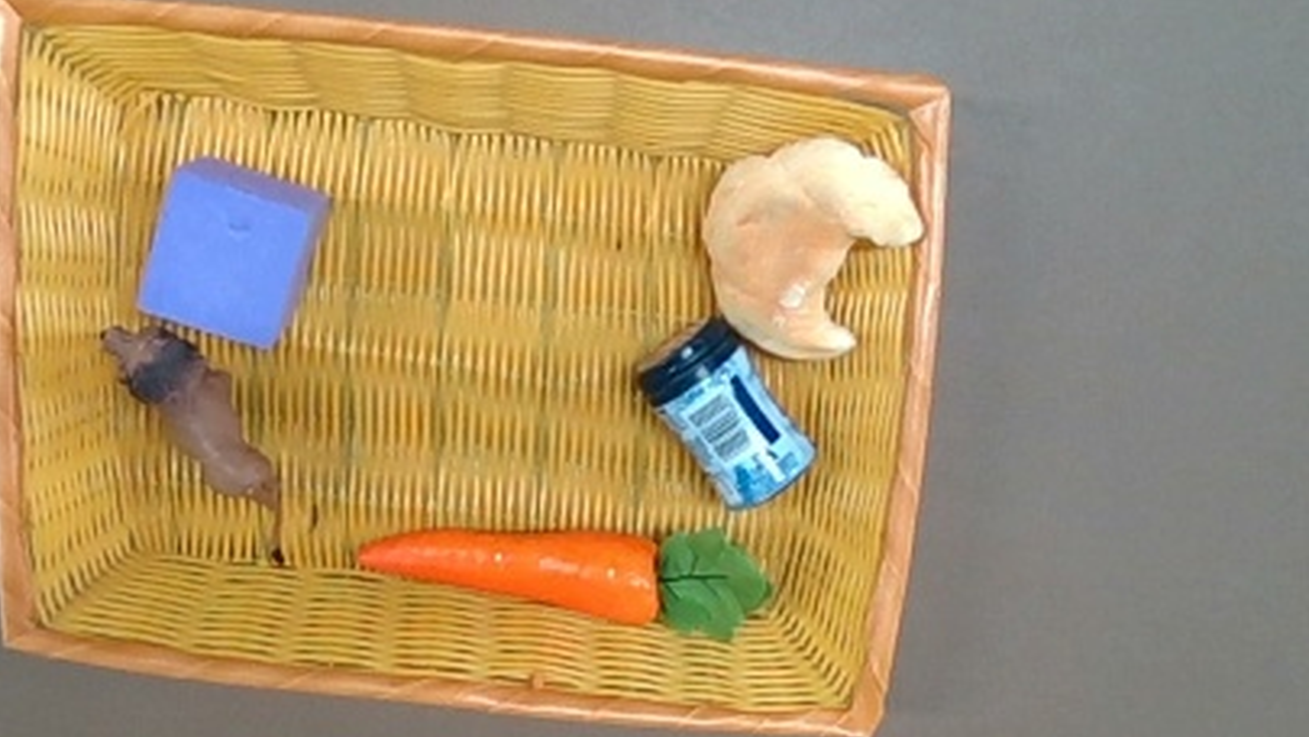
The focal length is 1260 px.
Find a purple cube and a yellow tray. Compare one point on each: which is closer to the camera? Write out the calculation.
Purple cube: pixel (227, 269), depth: about 50.9 cm
Yellow tray: pixel (515, 179), depth: about 56.1 cm
Comparison: 50.9 < 56.1
Closer: purple cube
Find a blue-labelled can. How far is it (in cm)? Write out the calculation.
Pixel: (702, 383)
Edges: (675, 341), (777, 490)
Apparent size = sqrt((777 - 675)^2 + (490 - 341)^2) = 181 px
True size: about 7.8 cm
Distance = focal length * true size / apparent size = 1260 * 7.8 / 181 = 54.3 cm
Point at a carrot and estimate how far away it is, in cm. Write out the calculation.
Pixel: (593, 573)
Edges: (359, 556), (656, 581)
Apparent size = sqrt((656 - 359)^2 + (581 - 556)^2) = 298 px
True size: about 13.9 cm
Distance = focal length * true size / apparent size = 1260 * 13.9 / 298 = 58.8 cm
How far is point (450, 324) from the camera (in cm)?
57.3
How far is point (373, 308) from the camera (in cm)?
57.1
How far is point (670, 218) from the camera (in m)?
0.565
